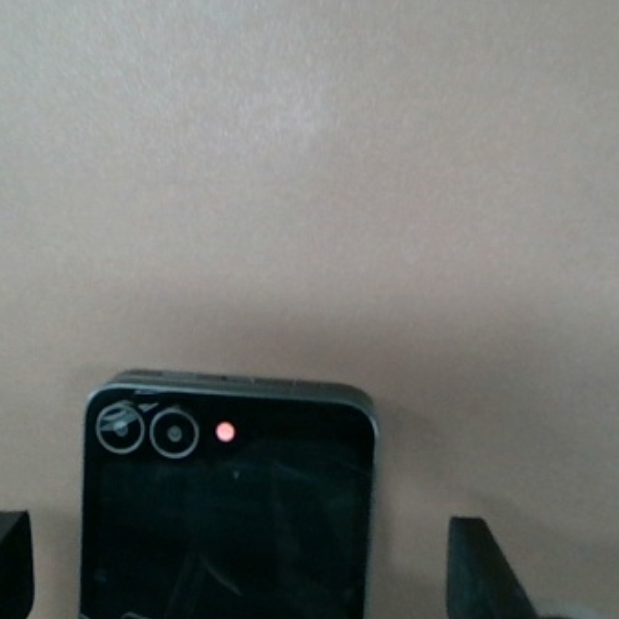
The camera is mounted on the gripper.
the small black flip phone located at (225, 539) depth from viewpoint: 7 inches
